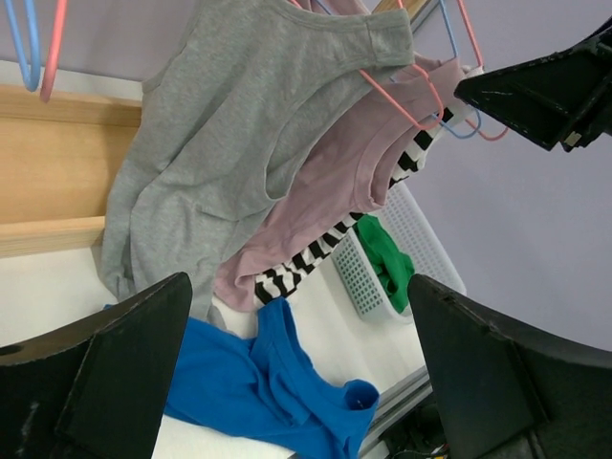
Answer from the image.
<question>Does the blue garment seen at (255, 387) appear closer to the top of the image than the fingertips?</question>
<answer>no</answer>
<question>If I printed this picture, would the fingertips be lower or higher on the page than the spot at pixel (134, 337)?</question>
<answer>higher</answer>
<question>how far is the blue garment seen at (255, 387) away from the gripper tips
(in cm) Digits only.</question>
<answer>38.6</answer>
